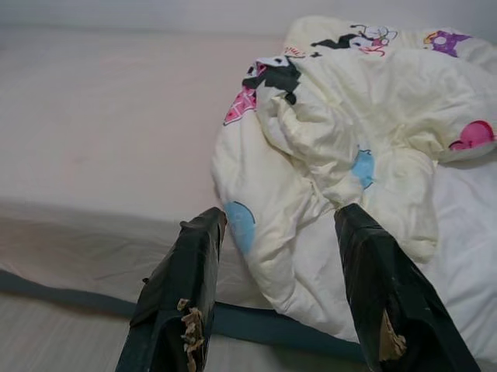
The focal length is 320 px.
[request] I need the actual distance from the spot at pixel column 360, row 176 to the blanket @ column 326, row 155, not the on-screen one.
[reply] approx. 3 in
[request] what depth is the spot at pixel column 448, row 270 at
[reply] approx. 16 in
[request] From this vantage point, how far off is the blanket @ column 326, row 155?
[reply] approx. 17 in
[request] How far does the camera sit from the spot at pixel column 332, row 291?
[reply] approx. 16 in
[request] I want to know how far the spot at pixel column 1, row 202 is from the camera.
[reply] approx. 23 in
